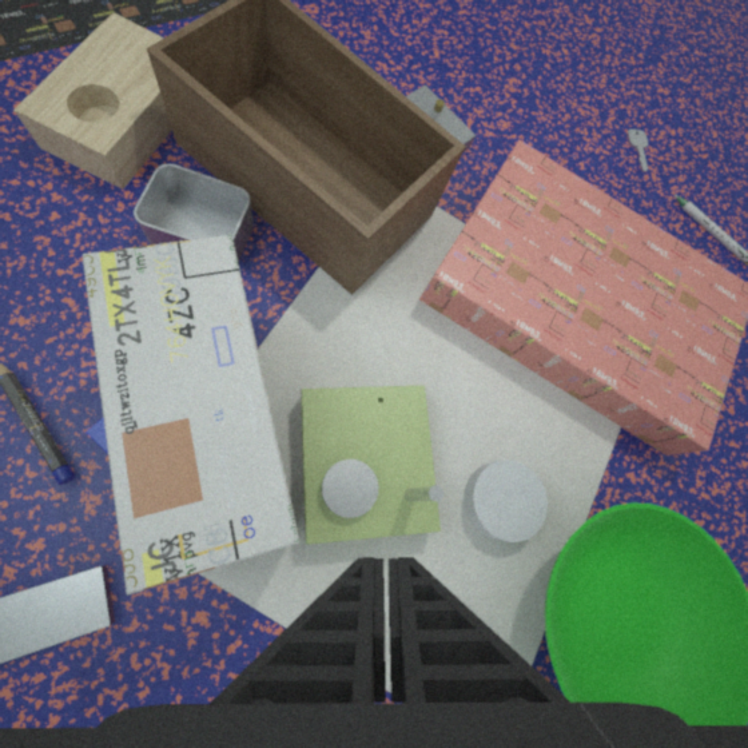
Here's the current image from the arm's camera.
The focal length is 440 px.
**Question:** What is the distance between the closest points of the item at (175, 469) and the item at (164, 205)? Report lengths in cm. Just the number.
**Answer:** 4.3

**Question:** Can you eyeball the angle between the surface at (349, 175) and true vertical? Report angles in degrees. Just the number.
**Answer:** 90

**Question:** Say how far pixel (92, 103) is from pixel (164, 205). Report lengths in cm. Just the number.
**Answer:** 9.2

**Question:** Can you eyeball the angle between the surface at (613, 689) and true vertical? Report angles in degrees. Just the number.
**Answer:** 53

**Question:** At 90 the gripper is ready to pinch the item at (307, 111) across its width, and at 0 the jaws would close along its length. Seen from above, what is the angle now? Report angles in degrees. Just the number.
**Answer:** 41

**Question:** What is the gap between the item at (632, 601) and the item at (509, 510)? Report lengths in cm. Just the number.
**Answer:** 1.8

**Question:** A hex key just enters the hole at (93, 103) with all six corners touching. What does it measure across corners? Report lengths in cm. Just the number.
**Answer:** 3.5

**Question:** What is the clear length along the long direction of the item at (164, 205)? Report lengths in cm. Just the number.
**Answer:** 6.7

